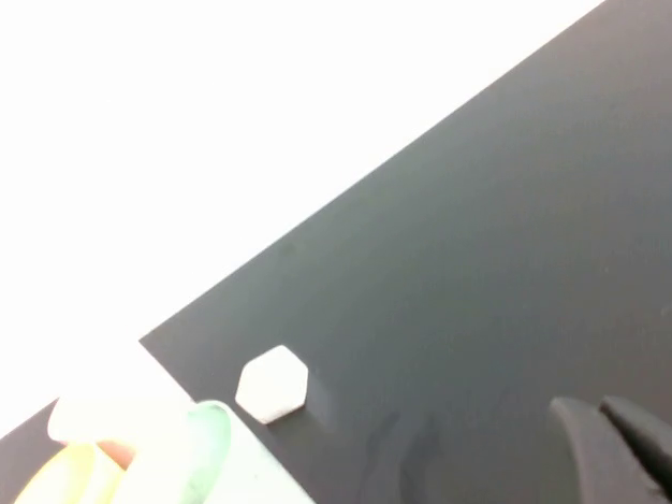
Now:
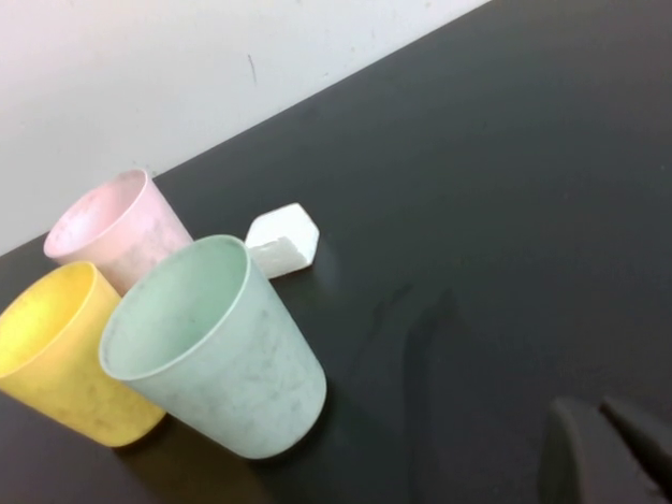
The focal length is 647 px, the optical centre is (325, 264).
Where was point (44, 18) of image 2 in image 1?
[30, 210]
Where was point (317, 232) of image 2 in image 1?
[305, 370]
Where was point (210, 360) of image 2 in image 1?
out of view
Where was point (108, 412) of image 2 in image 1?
out of view
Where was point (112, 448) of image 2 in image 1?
out of view
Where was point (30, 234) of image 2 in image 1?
[38, 408]
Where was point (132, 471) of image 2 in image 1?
out of view
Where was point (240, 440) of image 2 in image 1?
out of view
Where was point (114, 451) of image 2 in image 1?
out of view
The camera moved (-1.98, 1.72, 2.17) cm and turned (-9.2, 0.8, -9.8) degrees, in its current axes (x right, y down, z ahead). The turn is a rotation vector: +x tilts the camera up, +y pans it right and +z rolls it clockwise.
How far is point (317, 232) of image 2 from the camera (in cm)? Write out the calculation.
Match in image 1: (305, 370)
Lens distortion: small
Corrected for the turn = (305, 370) rotated by (9.2, -0.8, 9.8) degrees = (288, 260)
Disparity in x = 288 - 317 = -29 px
Pixels from centre = 288 - 325 = -37 px
Depth = (focal length * move right - pixels from centre * move ahead) / disparity = (647 * (-1.98) - (-37) * 2.17) / (-29) = (-1281.06 - (-80.29)) / (-29) = -1200.77 / (-29) = 41.4 cm
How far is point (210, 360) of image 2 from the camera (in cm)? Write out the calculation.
Match in image 1: out of view, so can't triangulate
Estimated depth ≈ 25.3 cm
